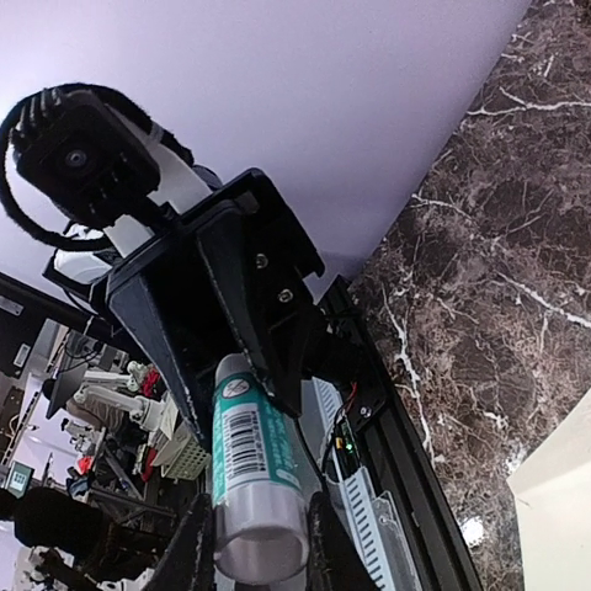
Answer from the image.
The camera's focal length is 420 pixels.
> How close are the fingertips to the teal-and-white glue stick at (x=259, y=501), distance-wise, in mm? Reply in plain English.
The straight-line distance between the gripper tips and the teal-and-white glue stick at (x=259, y=501) is 8 mm.
